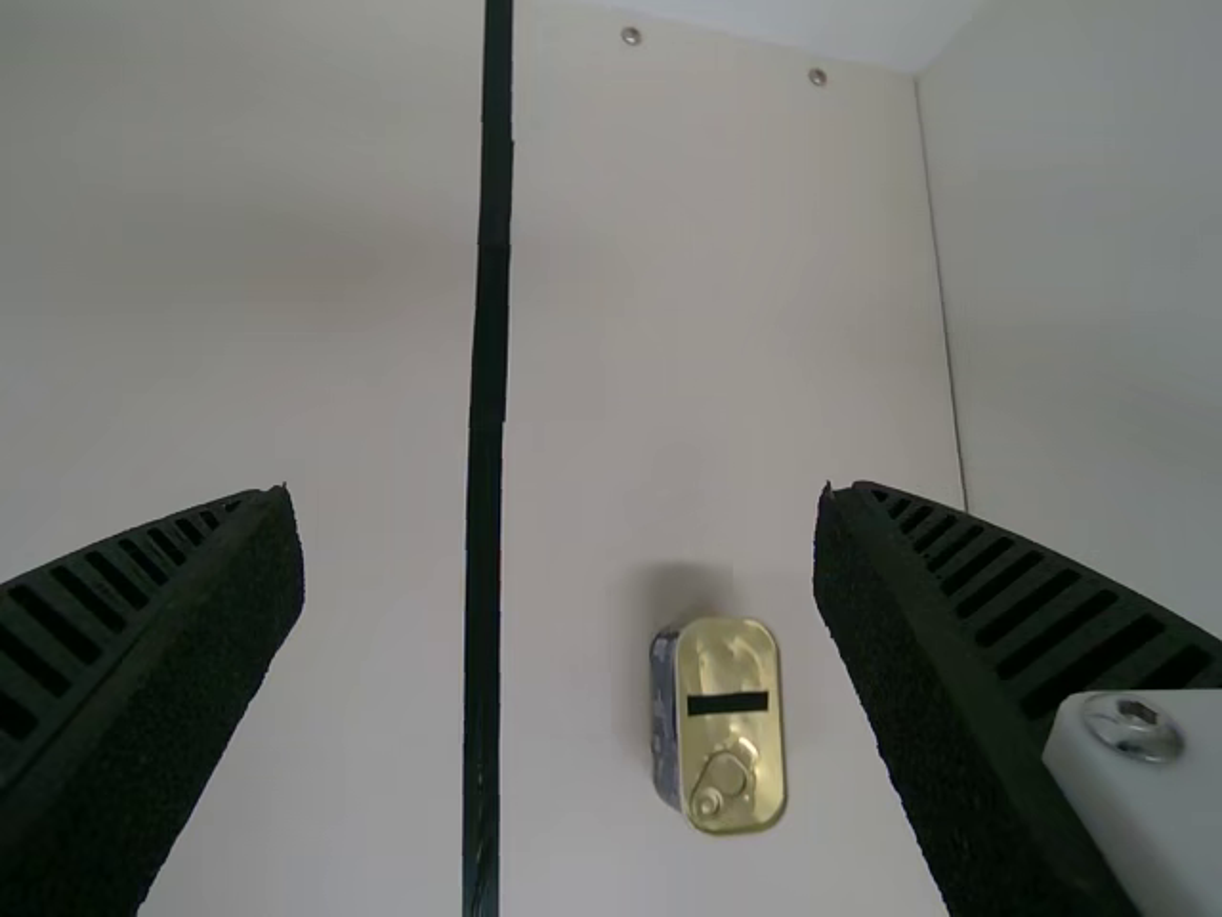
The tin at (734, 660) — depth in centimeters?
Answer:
37.2
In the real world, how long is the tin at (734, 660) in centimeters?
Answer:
10.0
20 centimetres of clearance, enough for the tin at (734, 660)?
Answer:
yes
